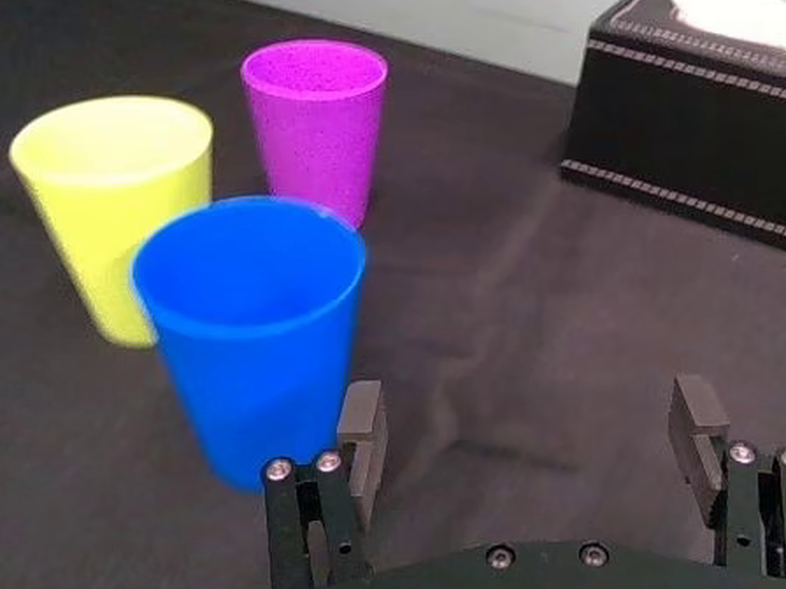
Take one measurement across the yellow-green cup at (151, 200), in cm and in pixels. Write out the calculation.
Physical size ~ 5.9 cm
Edges: (58, 249), (209, 171)
Size in pixels = sqrt((209 - 58)**2 + (249 - 171)**2) = 170 px
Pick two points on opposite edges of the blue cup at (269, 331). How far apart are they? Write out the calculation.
Physical size ~ 5.7 cm
Edges: (170, 375), (358, 293)
Size in pixels = sqrt((358 - 170)**2 + (375 - 293)**2) = 205 px
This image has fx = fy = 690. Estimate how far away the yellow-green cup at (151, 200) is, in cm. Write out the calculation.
Distance from the camera = focal length * physical size / size in pixels = 690 * 5.9 / 170 = 23.9 cm
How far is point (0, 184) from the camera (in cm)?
35.2
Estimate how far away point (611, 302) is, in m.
0.33
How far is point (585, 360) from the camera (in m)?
0.29
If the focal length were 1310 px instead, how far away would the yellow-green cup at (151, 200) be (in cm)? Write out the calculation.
Distance from the camera = focal length * physical size / size in pixels = 1310 * 5.9 / 170 = 45.5 cm
